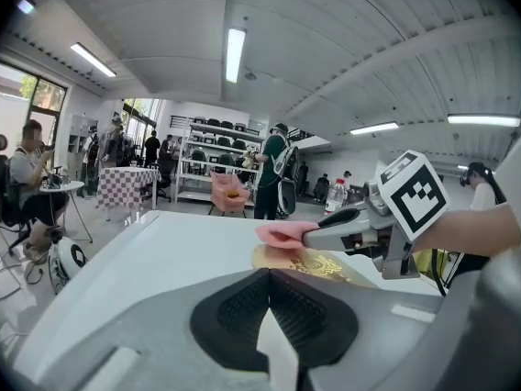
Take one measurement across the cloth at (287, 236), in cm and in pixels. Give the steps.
Physical span ~ 4.1 cm
Edges: (287, 222), (287, 248)
Span in pixels = 248 - 222 = 26 px
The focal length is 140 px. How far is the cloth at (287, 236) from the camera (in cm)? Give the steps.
Depth = focal length * physical span / span in pixels = 140 * 4.1 / 26 = 22.1 cm
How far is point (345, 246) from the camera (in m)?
0.161
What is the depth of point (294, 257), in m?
0.251
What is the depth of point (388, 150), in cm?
393.4
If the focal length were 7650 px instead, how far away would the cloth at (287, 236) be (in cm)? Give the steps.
Depth = focal length * physical span / span in pixels = 7650 * 4.1 / 26 = 1206.3 cm
